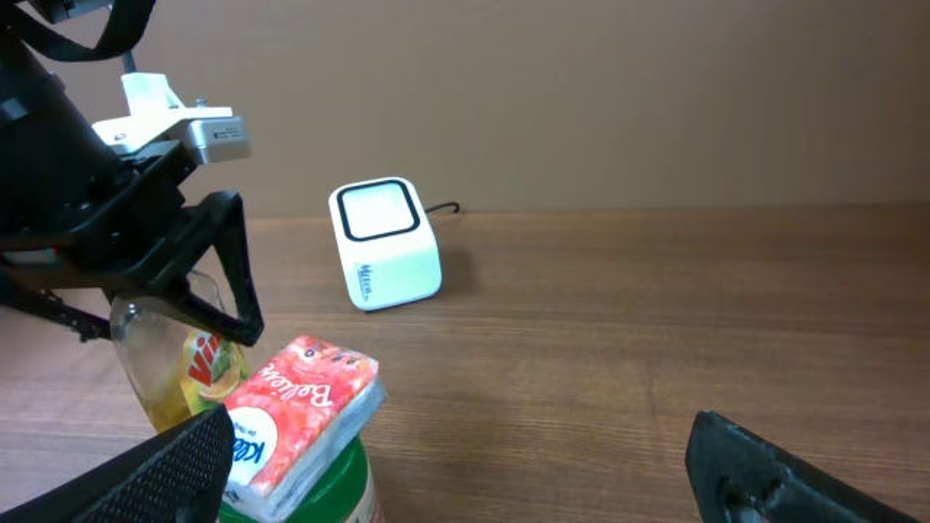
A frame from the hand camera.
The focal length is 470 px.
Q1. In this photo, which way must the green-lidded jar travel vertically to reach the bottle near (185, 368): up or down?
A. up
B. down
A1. A

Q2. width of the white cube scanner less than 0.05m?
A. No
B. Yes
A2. A

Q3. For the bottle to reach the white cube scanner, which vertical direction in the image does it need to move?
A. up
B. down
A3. A

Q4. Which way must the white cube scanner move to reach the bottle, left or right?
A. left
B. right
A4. A

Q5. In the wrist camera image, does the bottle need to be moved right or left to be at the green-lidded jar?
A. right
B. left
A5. A

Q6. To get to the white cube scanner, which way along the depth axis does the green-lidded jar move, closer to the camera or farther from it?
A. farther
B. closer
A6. A

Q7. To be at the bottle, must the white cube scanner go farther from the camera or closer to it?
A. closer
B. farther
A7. A

